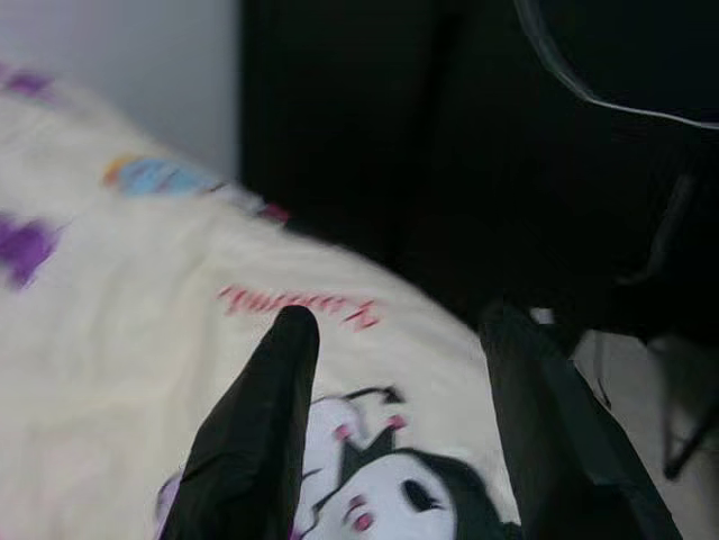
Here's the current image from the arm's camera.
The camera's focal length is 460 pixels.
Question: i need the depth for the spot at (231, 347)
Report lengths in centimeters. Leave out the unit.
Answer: 33.9

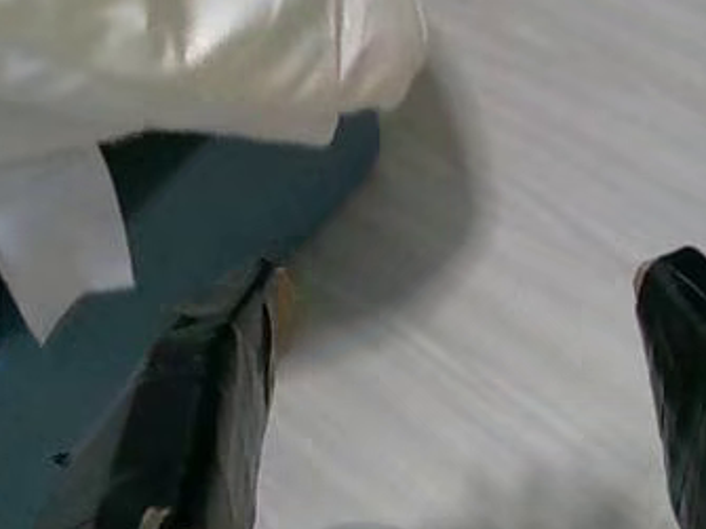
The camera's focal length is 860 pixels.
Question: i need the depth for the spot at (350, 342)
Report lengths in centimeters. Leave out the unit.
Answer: 57.8

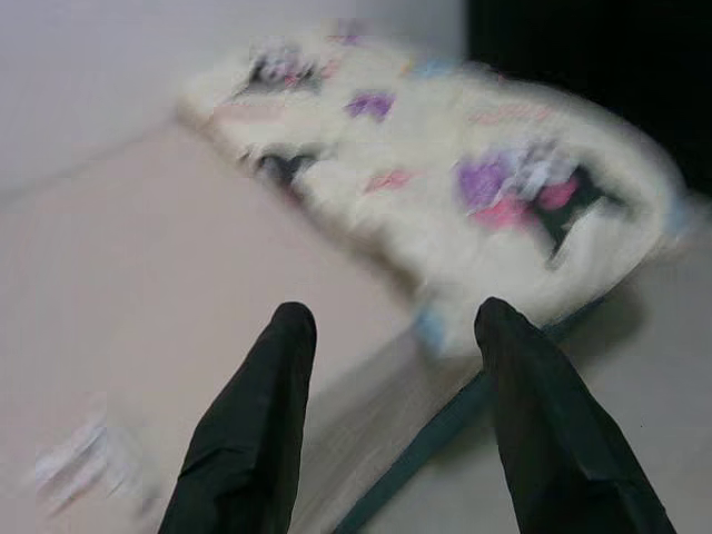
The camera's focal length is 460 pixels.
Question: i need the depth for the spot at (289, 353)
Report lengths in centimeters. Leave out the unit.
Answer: 8.0

